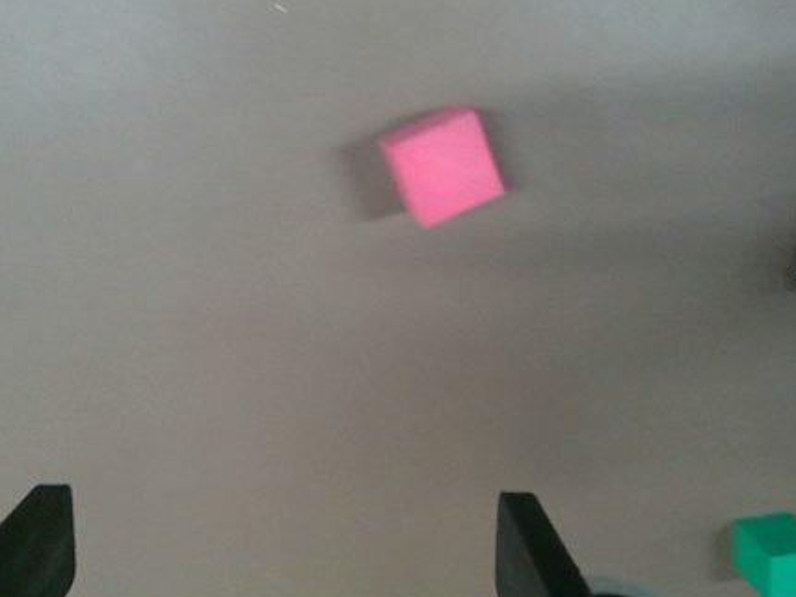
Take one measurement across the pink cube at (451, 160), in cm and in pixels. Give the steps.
Actual span ≈ 6.3 cm
Edges: (398, 183), (487, 146)
Span in the image = √((487 − 398)² + (183 − 146)²) = 96 px
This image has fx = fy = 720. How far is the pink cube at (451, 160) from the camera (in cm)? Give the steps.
Depth = focal length × actual span / span in the image = 720 × 6.3 / 96 = 47.2 cm
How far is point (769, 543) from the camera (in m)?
0.597
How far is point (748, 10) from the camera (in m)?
0.512
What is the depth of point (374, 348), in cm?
56.8
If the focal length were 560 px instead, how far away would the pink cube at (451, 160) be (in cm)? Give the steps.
Depth = focal length × actual span / span in the image = 560 × 6.3 / 96 = 36.8 cm
